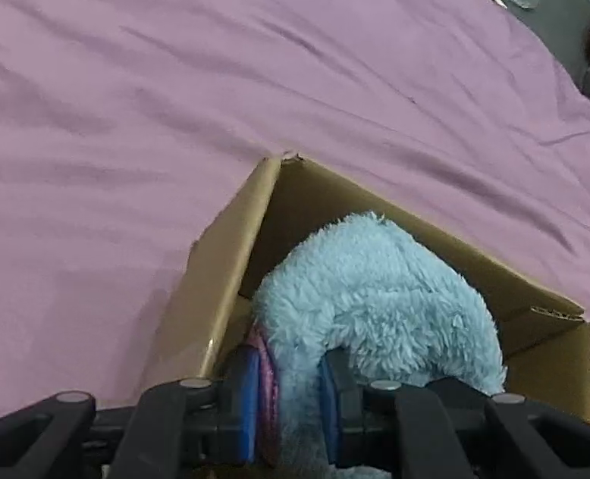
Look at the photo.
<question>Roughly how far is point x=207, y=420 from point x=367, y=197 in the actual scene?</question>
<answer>11.4cm.</answer>
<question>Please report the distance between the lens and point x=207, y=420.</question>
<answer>9.8cm.</answer>
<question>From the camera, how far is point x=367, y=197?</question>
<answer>19.3cm.</answer>
